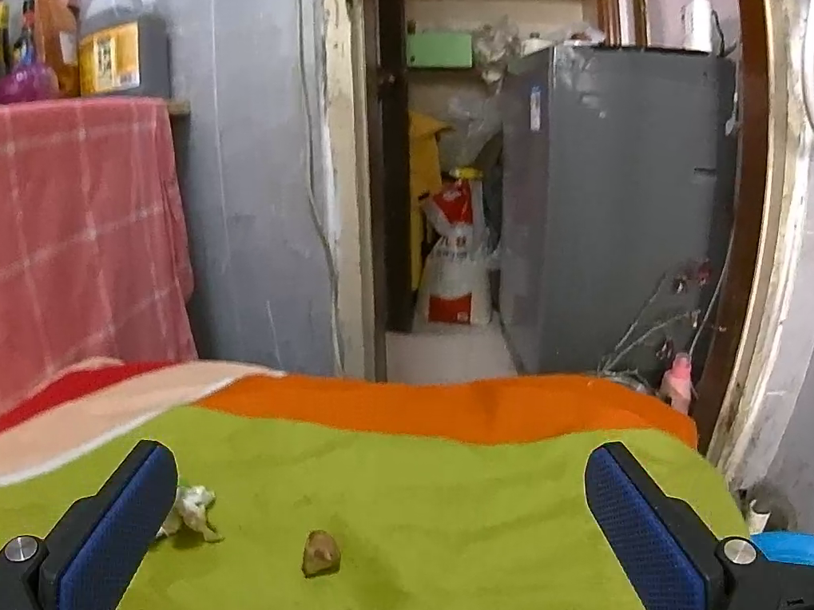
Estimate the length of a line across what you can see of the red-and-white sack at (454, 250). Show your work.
Real span ≈ 46.4 cm
Edge pixels: (454, 182), (454, 322)
Apparent span = 322 - 182 = 140 px
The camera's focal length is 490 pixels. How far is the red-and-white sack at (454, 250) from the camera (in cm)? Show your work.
Distance = focal length × real span / apparent span = 490 × 46.4 / 140 = 162.4 cm
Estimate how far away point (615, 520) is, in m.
0.089
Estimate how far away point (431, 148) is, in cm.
152.9
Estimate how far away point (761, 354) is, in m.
0.653
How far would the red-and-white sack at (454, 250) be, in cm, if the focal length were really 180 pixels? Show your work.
Distance = focal length × real span / apparent span = 180 × 46.4 / 140 = 59.7 cm
